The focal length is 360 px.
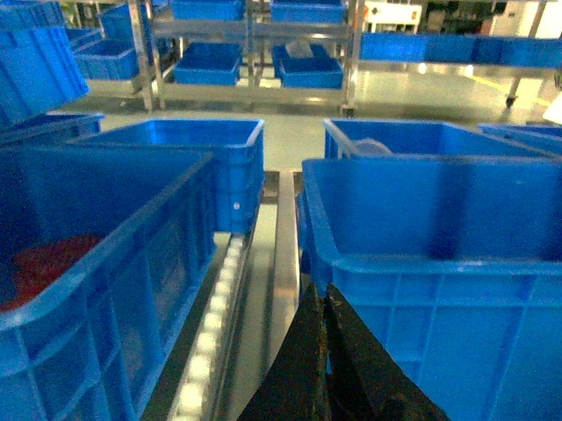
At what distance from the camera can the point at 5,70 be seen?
69.7cm

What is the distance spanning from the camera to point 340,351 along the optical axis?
78 millimetres

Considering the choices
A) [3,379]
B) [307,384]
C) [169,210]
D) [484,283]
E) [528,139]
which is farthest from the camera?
[528,139]

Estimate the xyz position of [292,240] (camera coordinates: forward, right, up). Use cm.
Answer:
(57.0, 0.5, -3.6)

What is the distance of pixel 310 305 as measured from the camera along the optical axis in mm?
89

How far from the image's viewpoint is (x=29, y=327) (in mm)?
173

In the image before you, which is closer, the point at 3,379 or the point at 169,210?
the point at 3,379

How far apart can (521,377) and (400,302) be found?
0.411 ft

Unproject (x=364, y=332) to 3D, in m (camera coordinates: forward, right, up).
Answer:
(0.079, 0.017, -0.026)

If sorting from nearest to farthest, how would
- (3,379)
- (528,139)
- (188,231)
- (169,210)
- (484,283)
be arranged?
1. (3,379)
2. (484,283)
3. (169,210)
4. (188,231)
5. (528,139)

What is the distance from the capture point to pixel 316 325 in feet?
0.264

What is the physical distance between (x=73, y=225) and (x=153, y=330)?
0.366 metres

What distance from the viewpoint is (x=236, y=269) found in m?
0.522

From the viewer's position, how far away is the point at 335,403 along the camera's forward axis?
0.077 meters

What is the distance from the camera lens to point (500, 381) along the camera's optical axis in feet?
0.859

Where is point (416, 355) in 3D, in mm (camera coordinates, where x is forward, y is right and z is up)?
(253, 91, -99)

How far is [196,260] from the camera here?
1.576ft

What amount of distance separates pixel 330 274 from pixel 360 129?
0.815 meters

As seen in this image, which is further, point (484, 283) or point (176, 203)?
point (176, 203)

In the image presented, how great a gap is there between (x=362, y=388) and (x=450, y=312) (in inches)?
7.90

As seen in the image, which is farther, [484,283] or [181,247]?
[181,247]

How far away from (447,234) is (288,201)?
310mm

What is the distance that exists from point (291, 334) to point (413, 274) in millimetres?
166
